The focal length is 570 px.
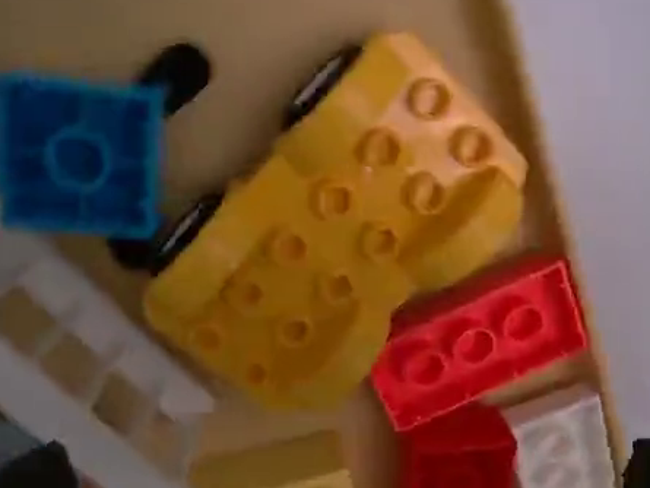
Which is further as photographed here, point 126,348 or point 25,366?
point 126,348

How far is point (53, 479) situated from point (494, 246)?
4.05 inches

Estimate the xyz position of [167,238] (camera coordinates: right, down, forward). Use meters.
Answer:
(-0.041, -0.001, 0.151)

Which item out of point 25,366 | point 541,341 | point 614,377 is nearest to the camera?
point 25,366

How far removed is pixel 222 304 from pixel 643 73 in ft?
0.44

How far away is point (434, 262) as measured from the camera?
0.14 m

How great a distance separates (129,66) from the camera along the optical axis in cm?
14.5

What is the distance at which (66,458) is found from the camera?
93 mm

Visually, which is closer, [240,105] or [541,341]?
[240,105]

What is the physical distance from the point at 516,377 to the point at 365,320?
0.189 feet

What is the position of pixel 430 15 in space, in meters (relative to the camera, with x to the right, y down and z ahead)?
(0.027, -0.059, 0.147)

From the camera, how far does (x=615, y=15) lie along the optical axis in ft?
0.51

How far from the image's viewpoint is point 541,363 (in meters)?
0.17

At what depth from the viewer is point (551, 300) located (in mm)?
167

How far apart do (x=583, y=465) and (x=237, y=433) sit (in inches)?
4.63

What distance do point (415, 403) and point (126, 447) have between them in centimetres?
8.4

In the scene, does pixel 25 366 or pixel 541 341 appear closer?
pixel 25 366

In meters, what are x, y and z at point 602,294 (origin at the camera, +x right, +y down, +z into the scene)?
(0.091, 0.017, 0.182)

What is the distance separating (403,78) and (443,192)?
30mm

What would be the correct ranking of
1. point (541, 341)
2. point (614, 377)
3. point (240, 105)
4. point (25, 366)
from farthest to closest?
point (614, 377) → point (541, 341) → point (240, 105) → point (25, 366)

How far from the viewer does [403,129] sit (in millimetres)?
136

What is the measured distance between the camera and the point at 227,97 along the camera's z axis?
150 millimetres

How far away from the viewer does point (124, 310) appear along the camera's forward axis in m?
0.16
